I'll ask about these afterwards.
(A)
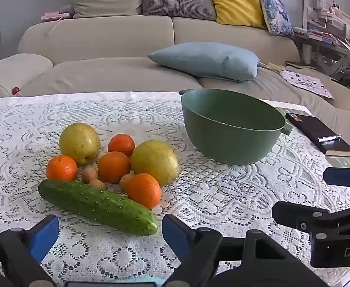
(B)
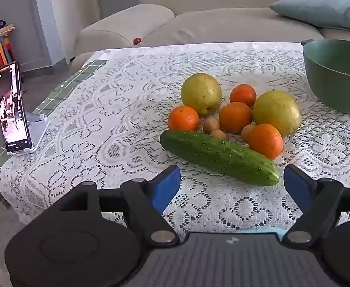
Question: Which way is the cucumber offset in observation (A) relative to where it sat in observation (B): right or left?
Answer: Left.

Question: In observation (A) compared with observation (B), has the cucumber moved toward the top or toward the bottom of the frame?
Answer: Toward the bottom.

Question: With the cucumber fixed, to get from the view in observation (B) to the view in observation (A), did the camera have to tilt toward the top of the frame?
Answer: Yes.

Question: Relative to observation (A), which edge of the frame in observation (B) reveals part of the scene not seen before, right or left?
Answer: Left.

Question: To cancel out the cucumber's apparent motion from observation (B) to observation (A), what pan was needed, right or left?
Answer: Left.

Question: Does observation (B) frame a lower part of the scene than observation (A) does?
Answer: Yes.

